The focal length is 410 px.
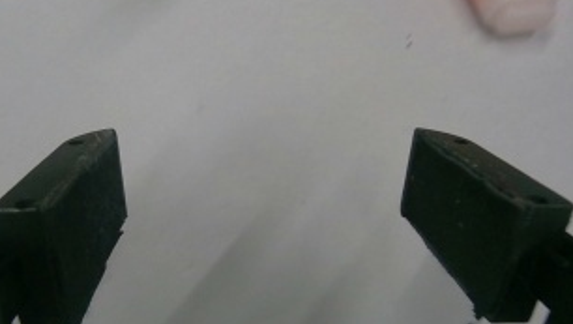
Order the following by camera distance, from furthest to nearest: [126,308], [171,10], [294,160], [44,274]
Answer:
[171,10] → [294,160] → [126,308] → [44,274]

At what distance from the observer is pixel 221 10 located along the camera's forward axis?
0.183 m

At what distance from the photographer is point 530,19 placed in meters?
0.176

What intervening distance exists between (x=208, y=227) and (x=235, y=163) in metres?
0.025

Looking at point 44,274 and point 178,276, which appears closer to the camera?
point 44,274

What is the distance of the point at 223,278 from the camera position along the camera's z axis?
12.5cm

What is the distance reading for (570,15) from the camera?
0.187 m

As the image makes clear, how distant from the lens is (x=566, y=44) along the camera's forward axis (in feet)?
0.589

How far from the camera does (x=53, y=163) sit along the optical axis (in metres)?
0.084

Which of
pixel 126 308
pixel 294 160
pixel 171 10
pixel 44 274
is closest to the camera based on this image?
pixel 44 274

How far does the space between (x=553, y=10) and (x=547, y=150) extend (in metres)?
0.062

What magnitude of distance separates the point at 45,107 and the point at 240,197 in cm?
8.8

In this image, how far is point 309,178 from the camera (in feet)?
0.471

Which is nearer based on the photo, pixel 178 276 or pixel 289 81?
pixel 178 276

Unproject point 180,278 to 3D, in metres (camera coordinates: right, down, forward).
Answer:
(-0.034, 0.037, 0.124)

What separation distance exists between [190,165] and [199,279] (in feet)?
0.136

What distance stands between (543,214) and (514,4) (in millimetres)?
127

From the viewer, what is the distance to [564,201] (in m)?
0.076

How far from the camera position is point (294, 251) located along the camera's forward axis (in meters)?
0.131

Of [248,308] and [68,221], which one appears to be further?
[248,308]

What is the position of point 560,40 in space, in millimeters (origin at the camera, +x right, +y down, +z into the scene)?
(111, -49, 180)

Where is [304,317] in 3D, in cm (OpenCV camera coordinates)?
(0.5, 4.7, 12.1)

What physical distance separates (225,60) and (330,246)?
0.087 metres
